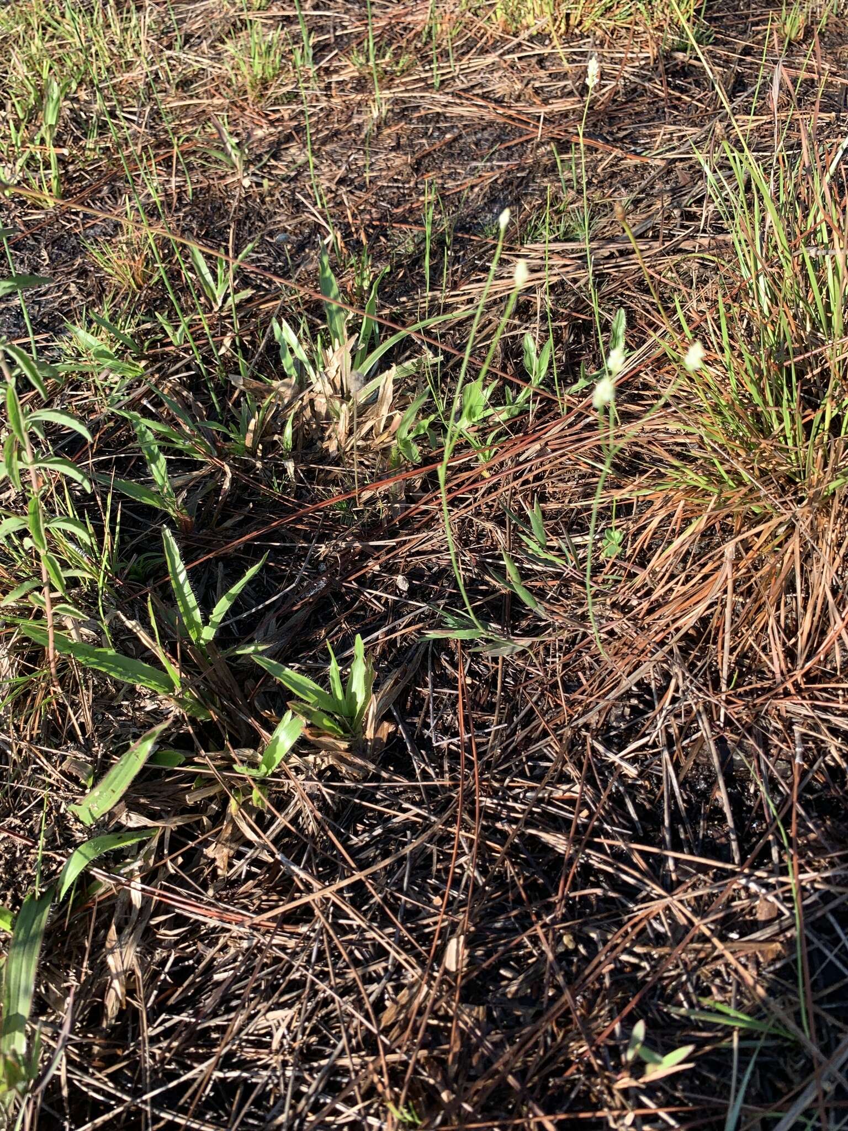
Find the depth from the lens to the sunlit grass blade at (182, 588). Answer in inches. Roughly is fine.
38 inches
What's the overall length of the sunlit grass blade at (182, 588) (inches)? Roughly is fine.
4 inches
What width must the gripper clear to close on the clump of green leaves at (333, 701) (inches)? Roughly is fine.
4 inches
